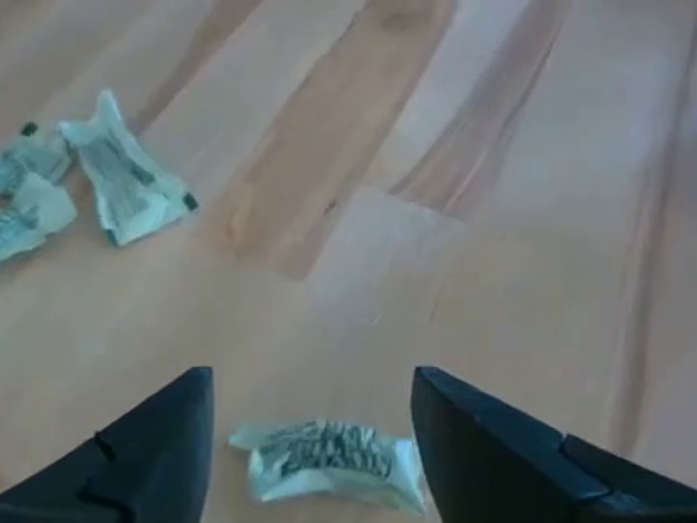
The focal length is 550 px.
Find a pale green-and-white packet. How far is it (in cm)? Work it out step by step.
Location: (323, 455)
Endpoints: (326, 491), (331, 421)
Size in the image = √((331 − 326)² + (491 − 421)²) = 70 px
Physical size ≈ 1.7 cm
Distance from the camera = focal length × physical size / size in the image = 550 × 1.7 / 70 = 13.4 cm
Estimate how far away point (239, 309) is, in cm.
17.2
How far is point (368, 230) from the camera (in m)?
0.187
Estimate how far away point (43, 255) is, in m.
0.184
